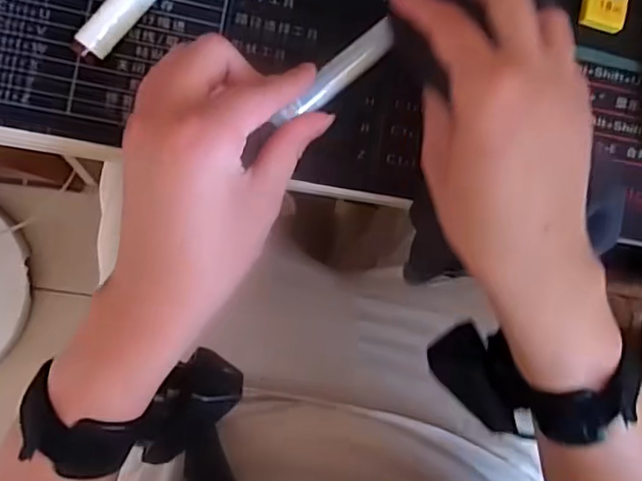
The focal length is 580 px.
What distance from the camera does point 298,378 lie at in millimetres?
488

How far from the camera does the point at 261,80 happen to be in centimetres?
26.8

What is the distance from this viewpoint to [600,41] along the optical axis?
1.004 ft

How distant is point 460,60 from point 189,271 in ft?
0.48

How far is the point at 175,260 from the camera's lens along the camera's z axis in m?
0.25

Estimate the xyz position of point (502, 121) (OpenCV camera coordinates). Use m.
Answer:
(0.076, -0.050, 0.234)

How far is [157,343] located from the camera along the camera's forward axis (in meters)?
0.26

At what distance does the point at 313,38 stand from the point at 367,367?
0.933ft

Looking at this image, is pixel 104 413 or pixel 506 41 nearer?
pixel 506 41

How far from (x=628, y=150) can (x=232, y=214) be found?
0.22 m

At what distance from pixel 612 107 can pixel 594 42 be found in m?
0.04

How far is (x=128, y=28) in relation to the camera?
0.29m

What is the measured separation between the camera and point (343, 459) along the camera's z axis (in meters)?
0.43

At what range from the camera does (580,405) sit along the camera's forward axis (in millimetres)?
271

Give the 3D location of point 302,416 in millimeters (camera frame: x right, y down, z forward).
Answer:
(-12, 136, 461)

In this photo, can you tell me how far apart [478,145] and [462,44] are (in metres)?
0.05

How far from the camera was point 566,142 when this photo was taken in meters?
0.25

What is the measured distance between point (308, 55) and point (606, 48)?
0.17 meters

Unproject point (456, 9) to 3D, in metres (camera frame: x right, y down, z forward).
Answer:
(0.064, -0.107, 0.261)
